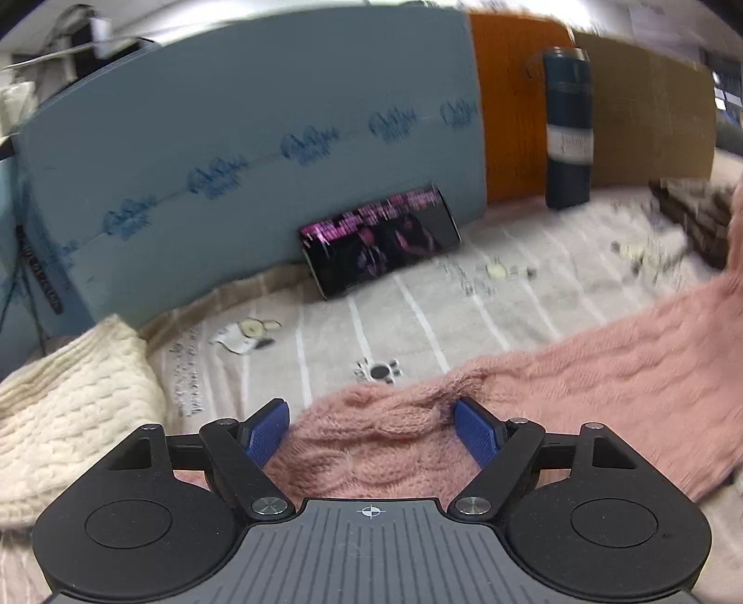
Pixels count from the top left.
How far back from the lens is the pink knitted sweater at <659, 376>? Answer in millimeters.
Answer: 165
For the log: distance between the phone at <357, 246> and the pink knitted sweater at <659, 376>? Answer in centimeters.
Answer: 27.8
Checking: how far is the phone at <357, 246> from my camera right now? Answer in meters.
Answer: 0.326
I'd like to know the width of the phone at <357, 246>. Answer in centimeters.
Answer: 7.1
